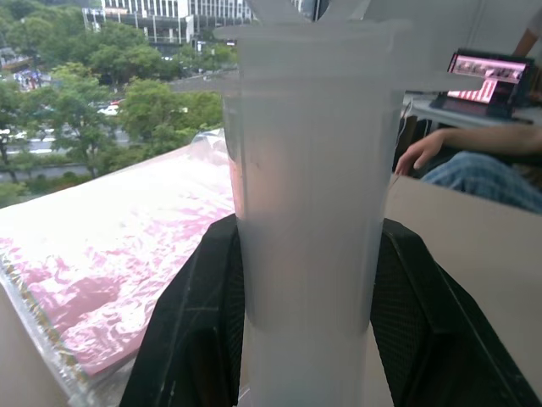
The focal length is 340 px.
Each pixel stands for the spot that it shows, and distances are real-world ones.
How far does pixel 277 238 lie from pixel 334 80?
3.6cm

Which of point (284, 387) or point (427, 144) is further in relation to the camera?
point (427, 144)

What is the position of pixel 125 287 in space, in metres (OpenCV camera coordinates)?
(-0.126, 0.073, 0.289)

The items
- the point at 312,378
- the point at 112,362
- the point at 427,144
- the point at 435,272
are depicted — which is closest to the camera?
the point at 435,272

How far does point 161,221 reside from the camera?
378mm

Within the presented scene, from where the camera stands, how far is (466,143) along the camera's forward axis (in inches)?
33.23

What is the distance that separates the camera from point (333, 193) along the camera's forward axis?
0.070 meters

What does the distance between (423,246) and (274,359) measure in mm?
50

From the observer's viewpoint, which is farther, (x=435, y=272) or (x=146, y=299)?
(x=146, y=299)

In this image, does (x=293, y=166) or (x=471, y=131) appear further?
(x=471, y=131)

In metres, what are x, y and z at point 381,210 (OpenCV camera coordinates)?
(0.026, 0.001, 0.075)

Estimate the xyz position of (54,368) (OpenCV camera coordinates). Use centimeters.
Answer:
(-15.1, 11.5, 23.0)

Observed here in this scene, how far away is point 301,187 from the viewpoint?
2.78 inches

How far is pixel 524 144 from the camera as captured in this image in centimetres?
83.9

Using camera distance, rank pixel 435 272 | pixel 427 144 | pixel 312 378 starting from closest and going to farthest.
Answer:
pixel 435 272 → pixel 312 378 → pixel 427 144

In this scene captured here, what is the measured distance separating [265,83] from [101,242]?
0.327m

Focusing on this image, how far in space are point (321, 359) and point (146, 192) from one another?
15.19 inches

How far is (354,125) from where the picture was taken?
0.217ft

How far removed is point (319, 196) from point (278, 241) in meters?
0.014

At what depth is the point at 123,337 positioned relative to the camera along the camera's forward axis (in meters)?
0.247

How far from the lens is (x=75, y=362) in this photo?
0.231 meters

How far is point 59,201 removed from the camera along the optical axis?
393mm

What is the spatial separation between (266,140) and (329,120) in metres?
0.013
